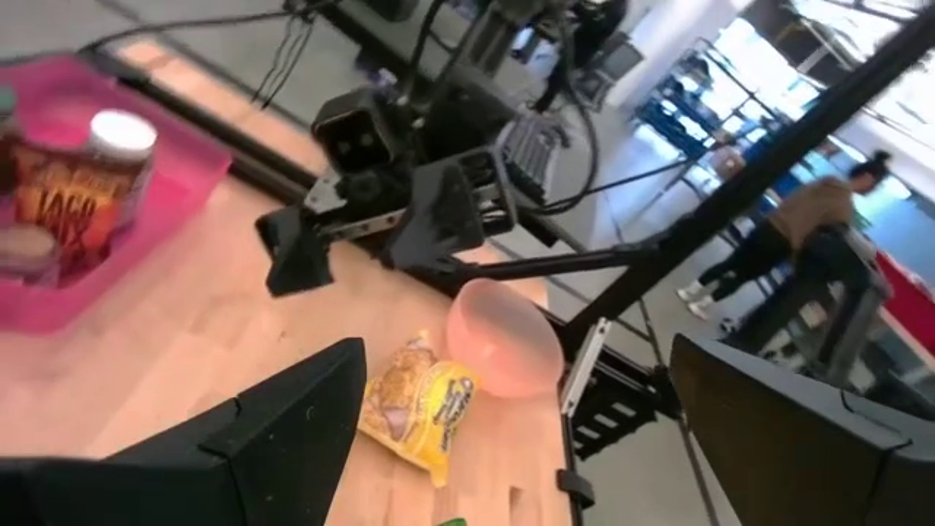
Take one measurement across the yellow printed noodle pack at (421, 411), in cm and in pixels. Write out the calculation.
Real span ~ 11.9 cm
Edges: (393, 450), (458, 363)
Apparent span = sqrt((458 - 393)**2 + (450 - 363)**2) = 109 px
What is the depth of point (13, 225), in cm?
34.7
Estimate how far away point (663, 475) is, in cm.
214.7
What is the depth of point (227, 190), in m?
0.575
